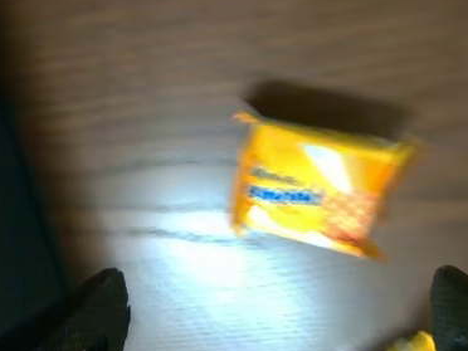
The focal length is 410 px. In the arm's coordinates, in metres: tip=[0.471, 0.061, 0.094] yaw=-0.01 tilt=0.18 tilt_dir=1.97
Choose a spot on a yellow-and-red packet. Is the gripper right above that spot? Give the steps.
Yellow-and-red packet: at (317, 174)
Spot straight below the gripper: (287, 183)
Gap right in the picture ≈ 0.012 m
Gap up in the picture ≈ 0.005 m
Picture right, in the arm's axes = (cos(yaw), sin(yaw)) = (cos(-0.01), sin(-0.01)) = (1.000, -0.010)
Picture up, in the arm's axes = (-sin(yaw), cos(yaw)) = (0.010, 1.000)
Move = gap right × picture right + gap up × picture up = 0.012 × (1.000, -0.010) + 0.005 × (0.010, 1.000) = (0.012, 0.005) m
Target = tip + move = (0.471, 0.061) + (0.012, 0.005) = (0.483, 0.066) m
Distance to move = √(0.012² + 0.005²) = 0.013 m
Lined up (within 0.02 m)? 0.013 < 0.02, so yes
